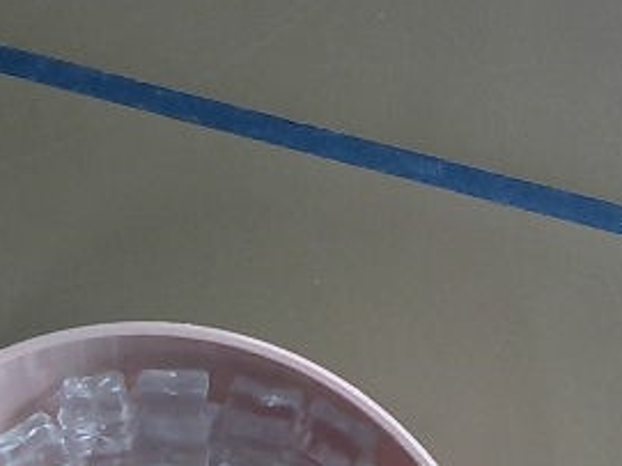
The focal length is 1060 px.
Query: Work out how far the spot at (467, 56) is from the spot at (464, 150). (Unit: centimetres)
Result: Best guess: 3.4 centimetres.
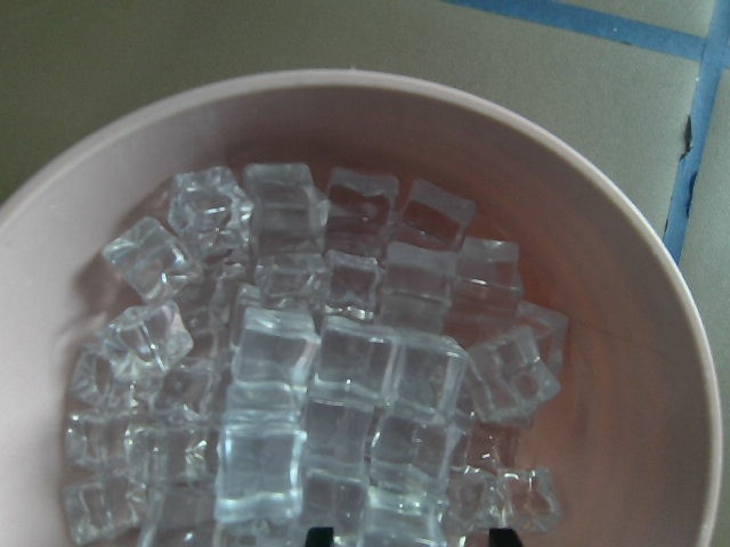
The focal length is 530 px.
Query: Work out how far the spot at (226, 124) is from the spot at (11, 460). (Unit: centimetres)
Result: Best guess: 11.4 centimetres.
